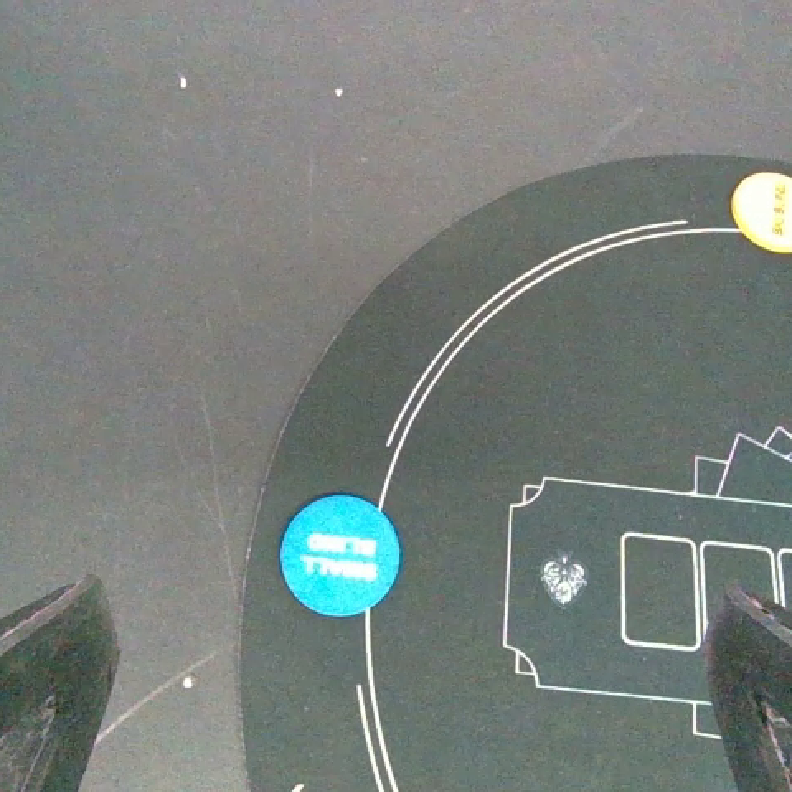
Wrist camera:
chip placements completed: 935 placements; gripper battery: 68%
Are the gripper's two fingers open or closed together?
open, wide apart

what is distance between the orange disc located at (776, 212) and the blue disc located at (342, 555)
~29.2 cm

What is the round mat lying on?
a scuffed grey surface

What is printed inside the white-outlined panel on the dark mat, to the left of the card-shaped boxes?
a small ornate white emblem

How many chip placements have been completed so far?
935 placements have been completed so far.

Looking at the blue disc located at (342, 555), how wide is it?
4.8 cm, roughly.

